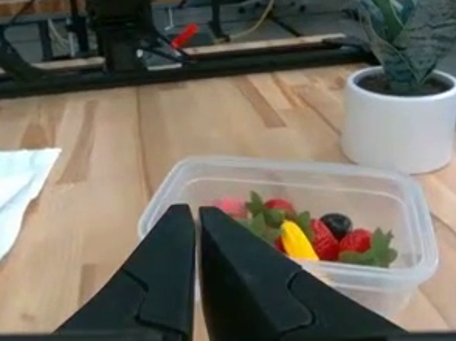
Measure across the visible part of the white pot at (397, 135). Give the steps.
Actual size ≈ 9.9 cm
Opposite edges: (346, 116), (455, 125)
Size in pixels = √((455 - 346)² + (125 - 116)²) = 109 px
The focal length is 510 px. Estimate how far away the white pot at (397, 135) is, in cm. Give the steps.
Depth = focal length × actual size / size in pixels = 510 × 9.9 / 109 = 46.3 cm
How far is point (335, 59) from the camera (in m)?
0.773
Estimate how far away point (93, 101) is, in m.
0.702
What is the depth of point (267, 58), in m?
0.783
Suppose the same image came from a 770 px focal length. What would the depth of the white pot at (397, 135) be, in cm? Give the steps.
Depth = focal length × actual size / size in pixels = 770 × 9.9 / 109 = 69.9 cm
